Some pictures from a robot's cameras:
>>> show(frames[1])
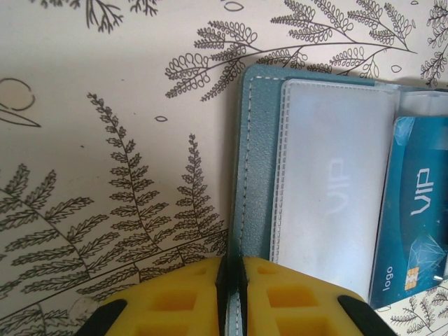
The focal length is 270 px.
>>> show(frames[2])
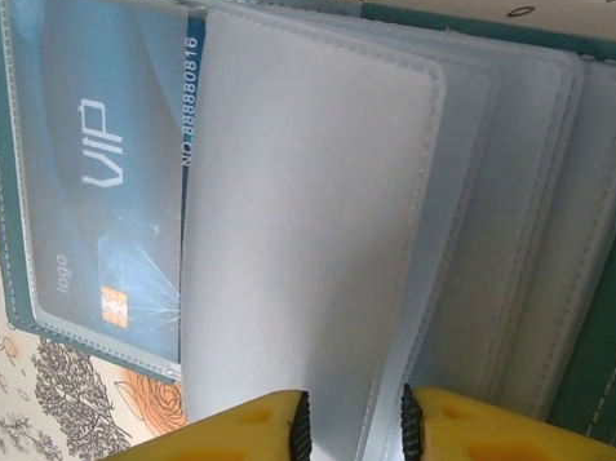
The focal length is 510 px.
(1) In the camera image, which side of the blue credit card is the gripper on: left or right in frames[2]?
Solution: Right
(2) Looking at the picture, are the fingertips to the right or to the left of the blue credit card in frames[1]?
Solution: Left
